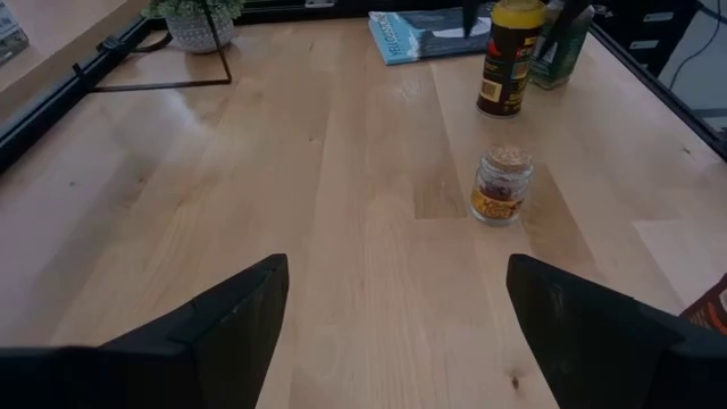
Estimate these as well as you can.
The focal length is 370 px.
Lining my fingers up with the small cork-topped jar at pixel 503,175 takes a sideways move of 0.088 metres right.
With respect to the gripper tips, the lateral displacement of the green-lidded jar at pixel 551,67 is 0.201 metres right.
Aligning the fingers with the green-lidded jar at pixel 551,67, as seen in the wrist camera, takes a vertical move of 0.065 metres up.
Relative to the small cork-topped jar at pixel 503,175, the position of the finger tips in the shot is lower.
